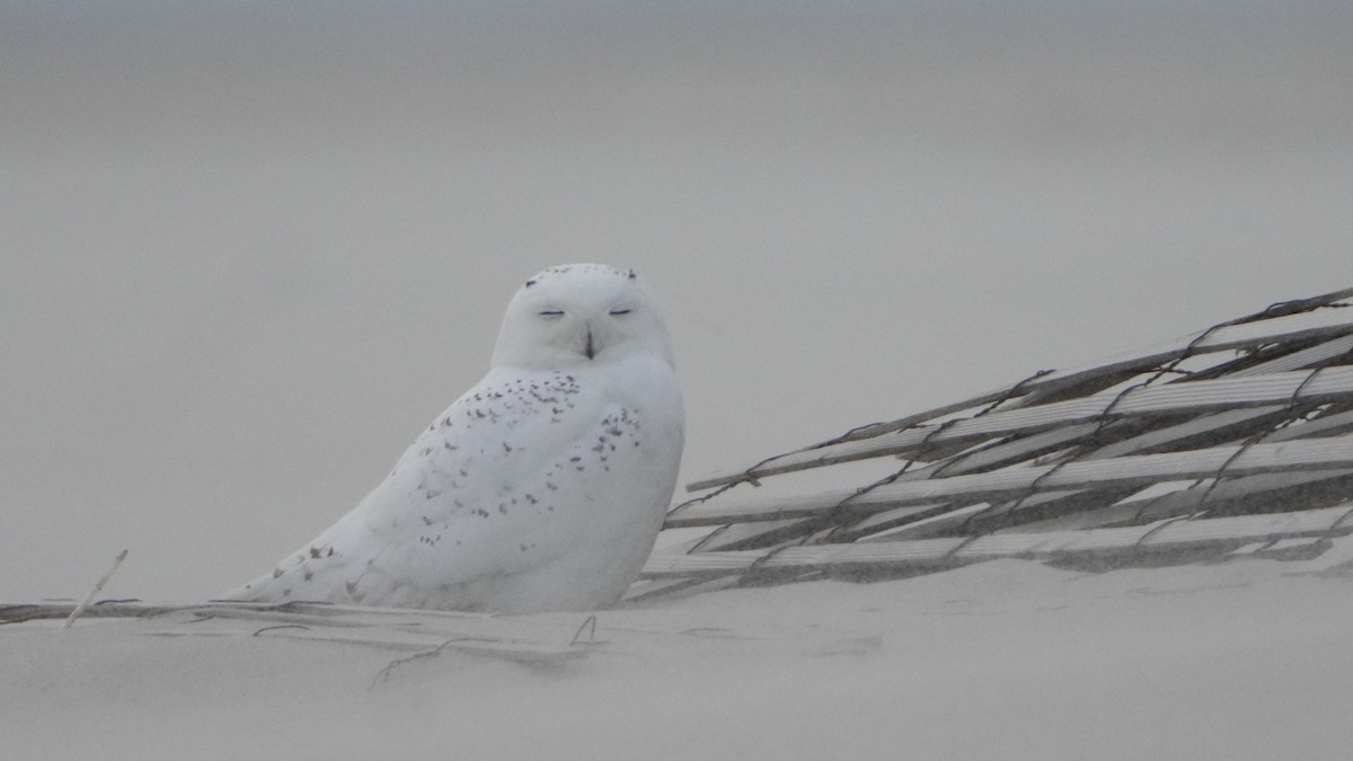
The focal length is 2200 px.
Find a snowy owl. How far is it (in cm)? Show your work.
Pixel: (521, 467)
Opposite edges: (270, 601), (668, 337)
Span in pixels = √((668 - 270)² + (601 - 337)²) = 478 px
Physical span ≈ 47.9 cm
Depth = focal length · physical span / span in pixels = 2200 · 47.9 / 478 = 220.5 cm
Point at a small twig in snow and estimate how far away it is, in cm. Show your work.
Pixel: (94, 591)
Opposite edges: (62, 628), (126, 551)
Span in pixels = √((126 - 62)² + (628 - 551)²) = 100 px
Physical span ≈ 8.8 cm
Depth = focal length · physical span / span in pixels = 2200 · 8.8 / 100 = 193.6 cm
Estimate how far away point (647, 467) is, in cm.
221.7
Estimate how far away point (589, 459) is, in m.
2.215
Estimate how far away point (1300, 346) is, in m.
2.240
